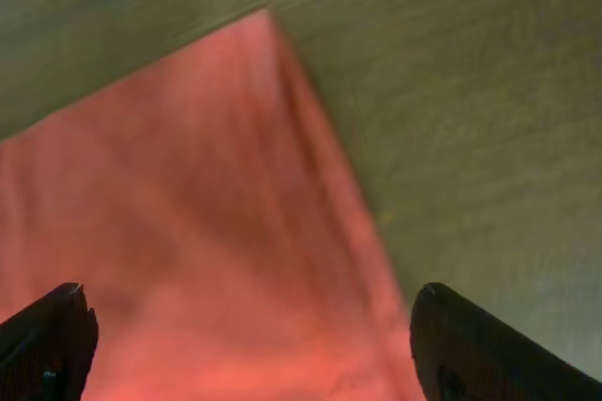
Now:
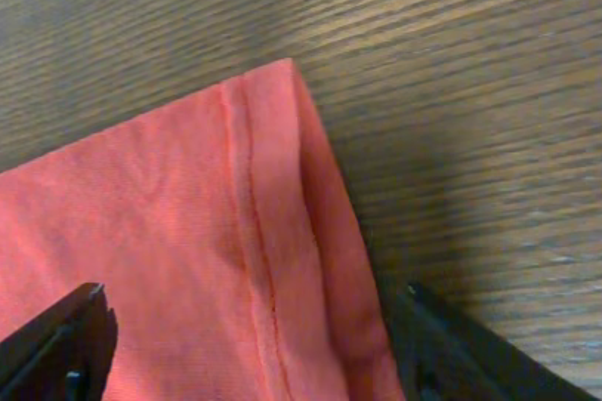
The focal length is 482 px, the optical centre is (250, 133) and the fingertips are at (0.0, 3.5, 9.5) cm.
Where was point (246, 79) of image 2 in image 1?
[237, 26]
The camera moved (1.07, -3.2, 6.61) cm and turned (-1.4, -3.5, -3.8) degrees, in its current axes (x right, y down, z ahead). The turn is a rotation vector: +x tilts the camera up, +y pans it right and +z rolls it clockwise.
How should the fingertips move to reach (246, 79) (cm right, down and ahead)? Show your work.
Same point in image 1: (237, 26)
Lens distortion: small
Corrected for the turn = (237, 26) rotated by (1.4, 3.5, 3.8) degrees = (274, 14)
Disparity in y = 14 - 79 = -65 px
Pixels from centre = 14 - 133 = -119 px
Depth = (focal length * move down - pixels from centre * move ahead) / disparity = (482 * (-3.2) - (-119) * 6.61) / (-65) = (-1542.4 - (-786.59)) / (-65) = -755.81 / (-65) = 11.6 cm
Right of the camera = (x - centre x) * depth / focal length = (246 - 250) * 11.6 / 482 = -0.1 cm
Down from the camera = (y - centre y) * depth / focal length = (79 - 133) * 11.6 / 482 = -1.3 cm
Offset = (right, down, depth) - fingertips = (-0.1, -1.3, 11.6) - (0.0, 3.5, 9.5) = (-0.1, -4.8, 2.1) cm
Would closing now pinch that exact spot? no
